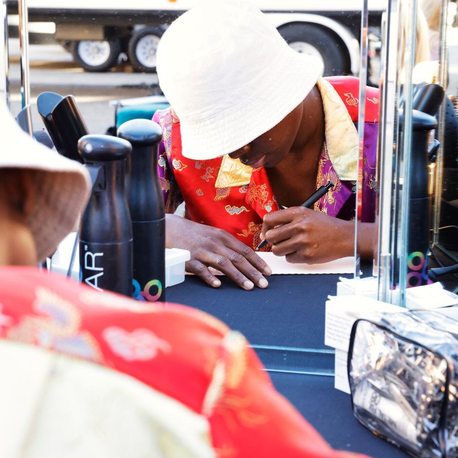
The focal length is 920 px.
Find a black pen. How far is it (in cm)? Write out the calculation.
Pixel: (306, 205)
Edge pixels: (256, 250), (331, 182)
Apparent size = √((331 − 256)² + (250 − 182)²) = 101 px
Actual size ≈ 14.3 cm
Distance = focal length × actual size / apparent size = 920 × 14.3 / 101 = 130.3 cm
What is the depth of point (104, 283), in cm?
93.3
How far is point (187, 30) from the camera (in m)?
1.133
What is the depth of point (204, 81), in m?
1.140
